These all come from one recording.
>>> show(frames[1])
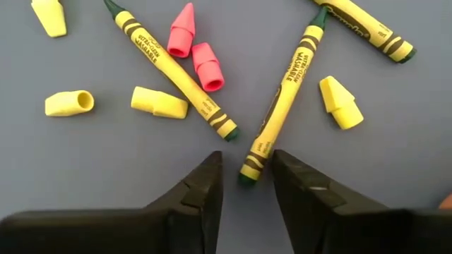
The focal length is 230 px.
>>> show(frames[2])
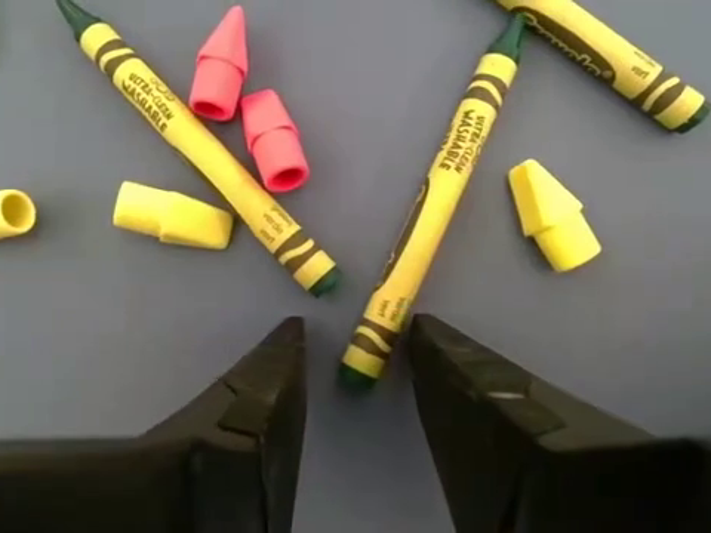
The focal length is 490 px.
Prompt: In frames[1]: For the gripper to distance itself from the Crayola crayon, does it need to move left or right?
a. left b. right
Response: a

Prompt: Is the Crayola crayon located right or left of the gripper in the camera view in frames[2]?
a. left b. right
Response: b

